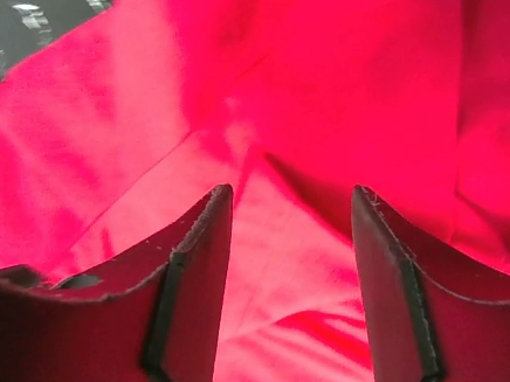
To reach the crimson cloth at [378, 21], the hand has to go right.
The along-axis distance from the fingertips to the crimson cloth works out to 37 mm.
